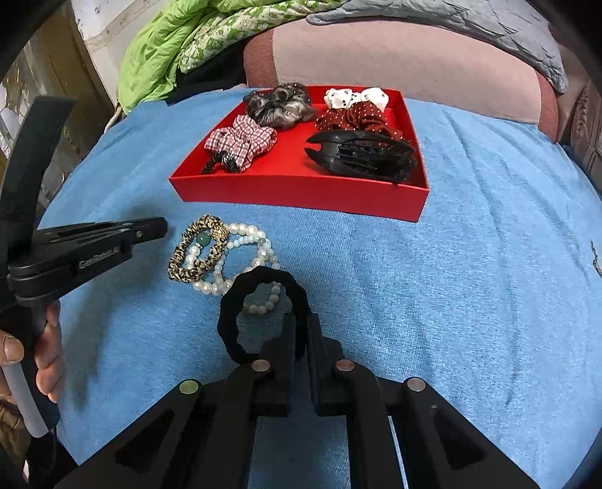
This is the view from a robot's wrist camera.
<question>Is it the case that the spot at pixel x=201, y=148 lies farther from the camera than the spot at pixel x=374, y=363? Answer in JSON.</question>
<answer>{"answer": true}</answer>
<question>Is it the case that the spot at pixel x=420, y=328 lies farther from the camera than the spot at pixel x=228, y=75? Answer in JSON.</question>
<answer>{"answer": false}</answer>
<question>Is it the case that the spot at pixel x=423, y=198 lies farther from the camera than the spot at pixel x=295, y=406? Answer in JSON.</question>
<answer>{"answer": true}</answer>
<question>From the camera, how far is the spot at pixel x=405, y=339 (centimeters)? Answer in JSON.</question>
<answer>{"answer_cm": 12}</answer>
<question>Tell me how far it is between the spot at pixel x=374, y=363 and the spot at pixel x=201, y=148. In centimeters, please. Answer in JSON.</question>
<answer>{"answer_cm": 27}</answer>
